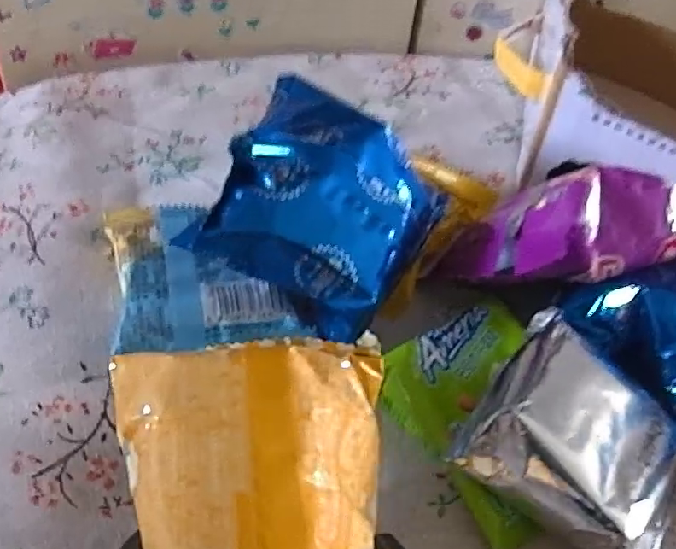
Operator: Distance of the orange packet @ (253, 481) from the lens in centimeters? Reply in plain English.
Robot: In camera coordinates, the orange packet @ (253, 481) has a depth of 10.9 cm.
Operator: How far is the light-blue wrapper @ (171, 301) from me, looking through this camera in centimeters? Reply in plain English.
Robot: The light-blue wrapper @ (171, 301) has a depth from the camera of 21.0 cm.
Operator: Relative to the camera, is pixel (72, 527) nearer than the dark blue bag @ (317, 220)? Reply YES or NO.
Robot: YES
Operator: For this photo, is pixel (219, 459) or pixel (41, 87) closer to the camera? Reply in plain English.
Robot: Between pixel (219, 459) and pixel (41, 87), the lens is nearest to pixel (219, 459).
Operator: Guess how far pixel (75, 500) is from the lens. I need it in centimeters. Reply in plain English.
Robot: Pixel (75, 500) lies at roughly 17.1 cm from the camera.
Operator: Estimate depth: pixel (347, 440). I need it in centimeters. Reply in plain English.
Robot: From the viewpoint of this photo, pixel (347, 440) is 12.3 cm away.
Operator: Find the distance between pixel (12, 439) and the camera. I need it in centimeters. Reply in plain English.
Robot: From the lens, pixel (12, 439) is about 18.3 cm away.
